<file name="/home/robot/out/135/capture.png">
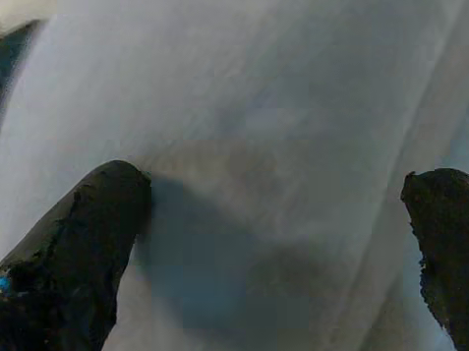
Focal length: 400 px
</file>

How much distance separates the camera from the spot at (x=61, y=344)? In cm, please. 6.5 cm
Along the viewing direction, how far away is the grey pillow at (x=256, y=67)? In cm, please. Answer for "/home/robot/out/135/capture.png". 10.3 cm
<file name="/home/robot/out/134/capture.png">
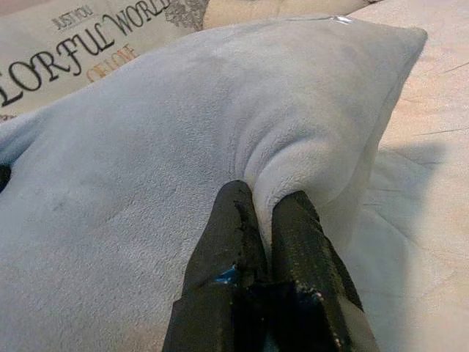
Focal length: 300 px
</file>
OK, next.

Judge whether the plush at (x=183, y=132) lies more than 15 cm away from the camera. no
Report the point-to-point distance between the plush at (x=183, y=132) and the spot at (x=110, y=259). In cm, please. 5.5 cm
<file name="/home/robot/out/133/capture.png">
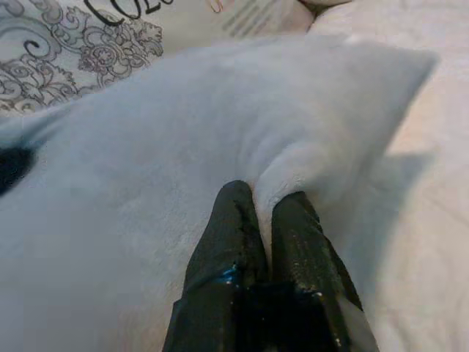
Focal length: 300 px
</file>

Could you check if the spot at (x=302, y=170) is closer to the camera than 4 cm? no
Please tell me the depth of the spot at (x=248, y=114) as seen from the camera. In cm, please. 12.5 cm
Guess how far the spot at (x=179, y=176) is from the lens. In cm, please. 12.9 cm
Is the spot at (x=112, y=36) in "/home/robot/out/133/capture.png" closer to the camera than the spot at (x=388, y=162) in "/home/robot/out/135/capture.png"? no
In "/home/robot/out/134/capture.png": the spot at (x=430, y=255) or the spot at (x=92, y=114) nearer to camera the spot at (x=92, y=114)
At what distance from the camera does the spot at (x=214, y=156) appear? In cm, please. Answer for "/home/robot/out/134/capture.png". 11.3 cm
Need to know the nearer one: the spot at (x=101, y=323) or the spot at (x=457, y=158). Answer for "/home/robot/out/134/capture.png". the spot at (x=101, y=323)
